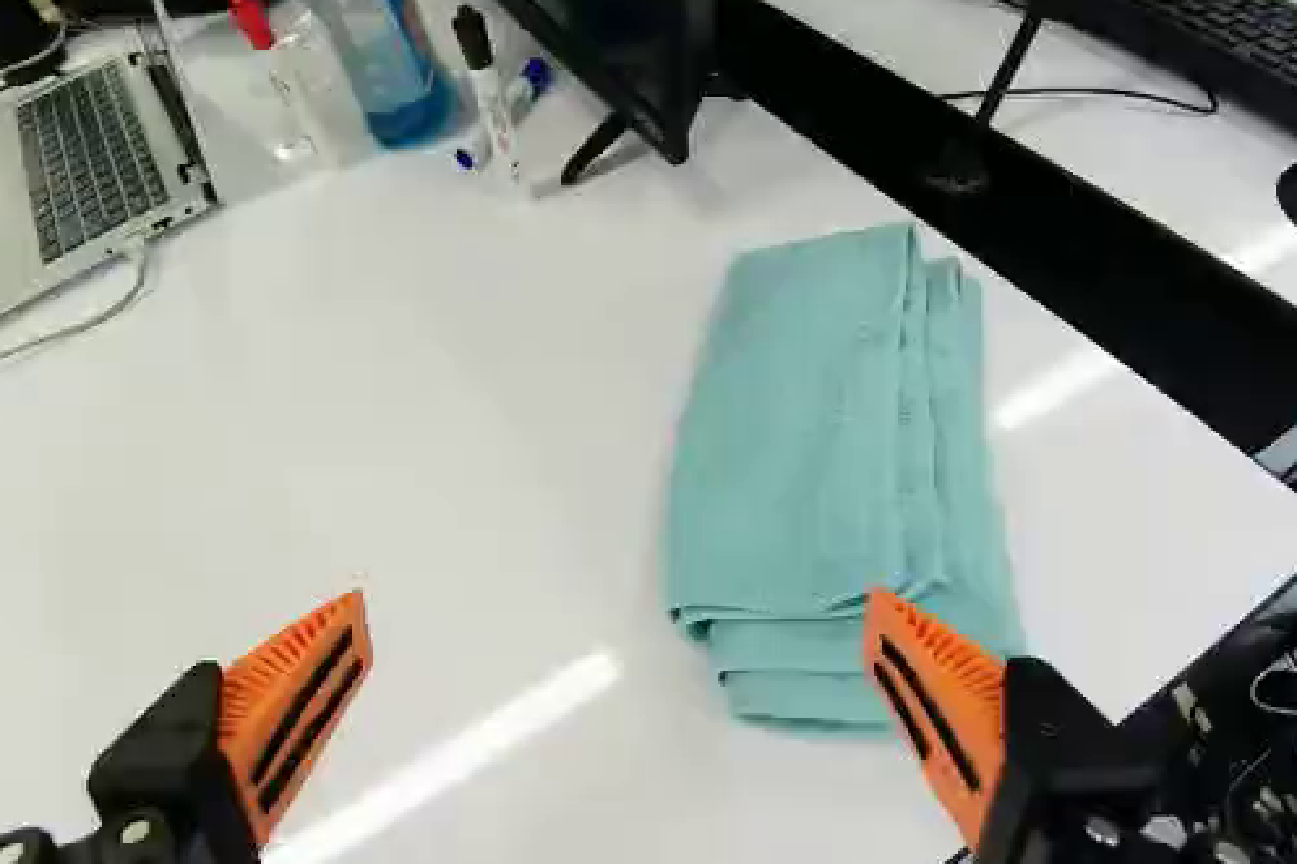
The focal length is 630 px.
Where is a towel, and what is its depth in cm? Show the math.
Position in the image: (833, 463)
Edge pixels: (667, 506), (990, 466)
Size in the image = √((990 − 667)² + (506 − 466)²) = 325 px
Actual size ≈ 13.9 cm
Distance = focal length × actual size ÷ size in the image = 630 × 13.9 ÷ 325 = 26.9 cm
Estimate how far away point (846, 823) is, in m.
0.236
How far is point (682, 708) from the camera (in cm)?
26.4
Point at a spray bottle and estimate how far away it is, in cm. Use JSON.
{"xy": [371, 43], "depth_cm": 42.5}
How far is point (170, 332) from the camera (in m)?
0.422
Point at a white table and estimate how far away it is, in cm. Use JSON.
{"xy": [361, 447], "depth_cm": 35.4}
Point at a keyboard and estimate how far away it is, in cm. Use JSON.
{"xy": [1209, 32], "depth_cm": 38.1}
